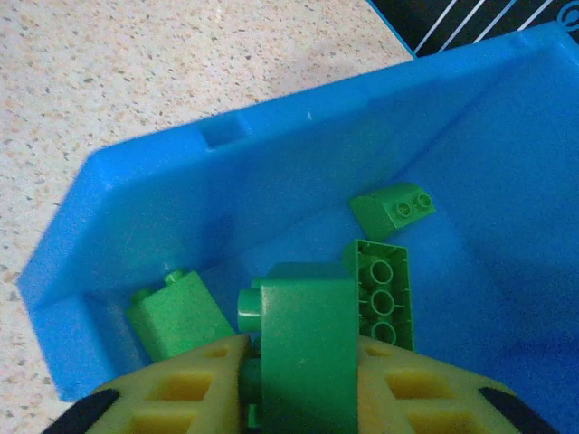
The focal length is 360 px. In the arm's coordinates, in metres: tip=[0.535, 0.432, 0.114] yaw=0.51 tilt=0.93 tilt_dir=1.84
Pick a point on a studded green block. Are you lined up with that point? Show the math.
Studded green block: at (303, 317)
Going straight down, the gripper lands at: (296, 352)
Offset right in the picture ~ -0.007 m
Offset up in the picture ~ 0.004 m
Picture right, in the arm's axes = (cos(yaw), sin(yaw)) = (cos(0.51), sin(0.51)) = (0.873, 0.488)
Picture up, in the arm's axes = (-sin(yaw), cos(yaw)) = (-0.488, 0.873)
Move = offset right * picture right + offset up * picture up = -0.007 * (0.873, 0.488) + 0.004 * (-0.488, 0.873) = (-0.008, 0.000) m
Goal = tip + move = (0.535, 0.432) + (-0.008, 0.000) = (0.527, 0.432) m
Distance to move = sqrt((-0.008)**2 + 0.000**2) = 0.008 m
Lined up (within 0.02 m)? 0.008 < 0.02, so yes
